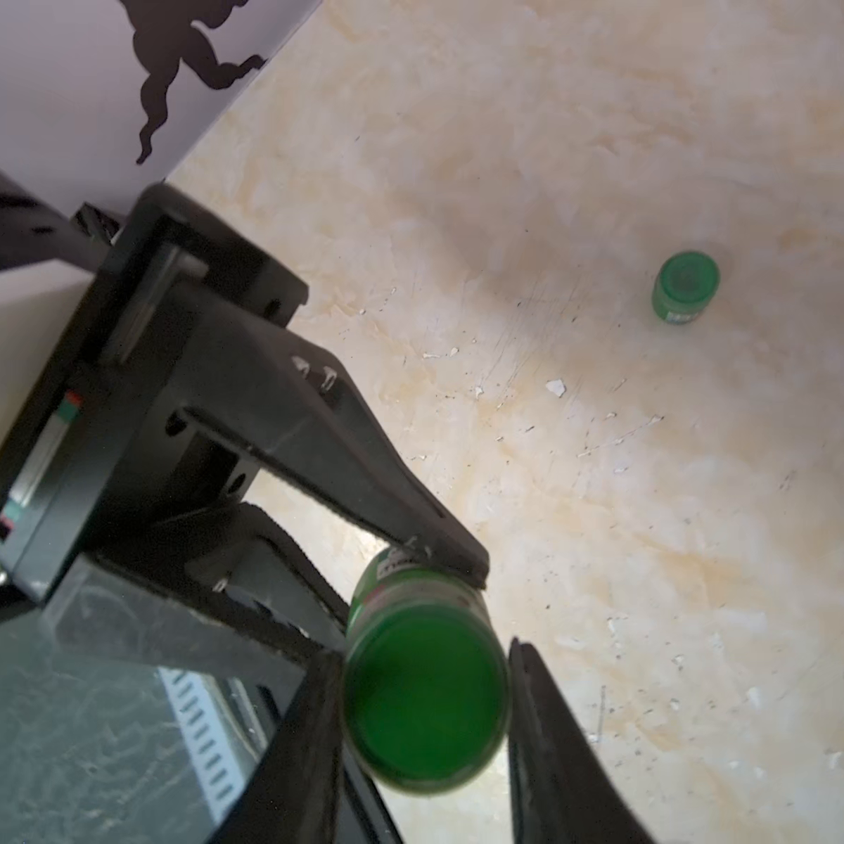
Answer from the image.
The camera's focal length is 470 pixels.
Which of left or right would make the claim 'the green cap located at (690, 276) isn't on the gripper's ___' a lie, judging by the camera view?
A. right
B. left
A. right
Which side of the green jar located at (427, 675), right or left as the camera sees it, would you poke so that it slides closer to the green cap located at (690, 276)?
A. left
B. right
A. left
If a gradient fades the image to black at its bottom edge, which of the green cap located at (690, 276) or the green jar located at (427, 675) would be dimmed more?
A. the green jar
B. the green cap
A. the green jar
